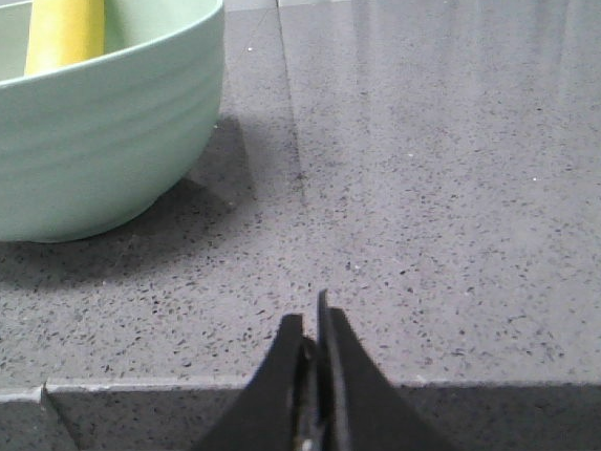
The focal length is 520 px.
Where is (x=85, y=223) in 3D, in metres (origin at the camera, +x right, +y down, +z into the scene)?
(-0.099, -0.001, 0.239)

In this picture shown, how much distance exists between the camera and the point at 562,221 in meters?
0.238

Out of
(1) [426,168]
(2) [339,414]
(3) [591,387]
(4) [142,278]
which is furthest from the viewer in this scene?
(1) [426,168]

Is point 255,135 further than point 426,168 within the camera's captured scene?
Yes

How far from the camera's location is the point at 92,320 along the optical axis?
0.720 feet

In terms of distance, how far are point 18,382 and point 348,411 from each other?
168mm

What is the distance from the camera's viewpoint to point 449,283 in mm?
213

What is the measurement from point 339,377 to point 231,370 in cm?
11.2

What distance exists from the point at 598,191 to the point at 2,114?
26.2 centimetres

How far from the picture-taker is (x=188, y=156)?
0.254 m

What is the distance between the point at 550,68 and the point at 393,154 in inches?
7.20

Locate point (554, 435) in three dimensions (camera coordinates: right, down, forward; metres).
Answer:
(0.087, 0.072, 0.180)

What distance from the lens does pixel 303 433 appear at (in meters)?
0.082

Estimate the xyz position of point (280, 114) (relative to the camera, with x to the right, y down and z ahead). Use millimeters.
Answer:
(-15, -83, 386)

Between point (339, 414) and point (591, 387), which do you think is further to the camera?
point (591, 387)

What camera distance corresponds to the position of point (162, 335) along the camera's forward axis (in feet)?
0.683

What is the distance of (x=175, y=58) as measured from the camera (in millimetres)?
211

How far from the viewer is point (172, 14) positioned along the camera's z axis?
0.320m

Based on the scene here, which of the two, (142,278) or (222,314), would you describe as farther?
(142,278)

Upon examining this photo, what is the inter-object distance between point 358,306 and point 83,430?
11.5 centimetres

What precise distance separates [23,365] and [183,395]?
0.067m

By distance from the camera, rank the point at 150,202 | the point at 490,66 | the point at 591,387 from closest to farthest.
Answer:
1. the point at 591,387
2. the point at 150,202
3. the point at 490,66

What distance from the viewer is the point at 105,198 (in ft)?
0.746
